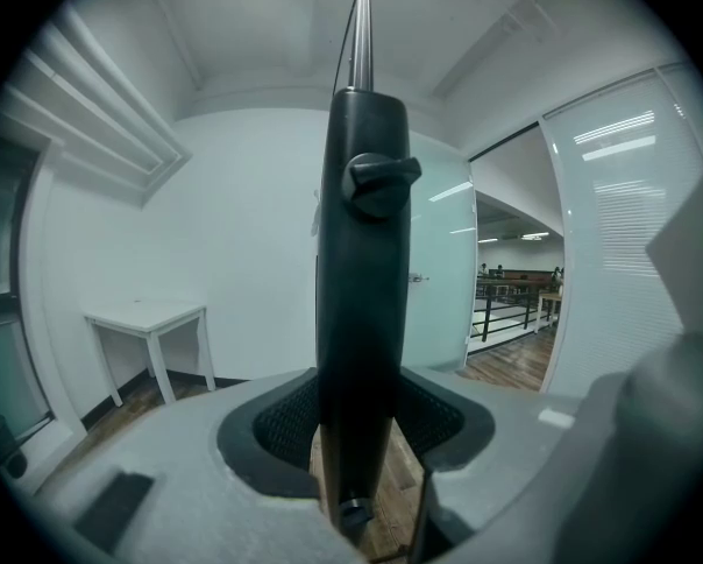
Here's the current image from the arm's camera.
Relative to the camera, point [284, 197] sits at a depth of 1.254 m.
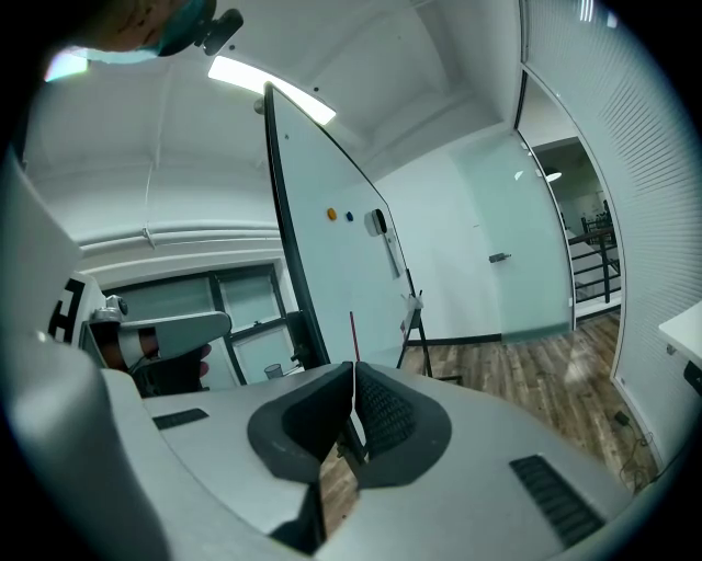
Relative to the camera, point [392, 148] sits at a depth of 2.094 m.
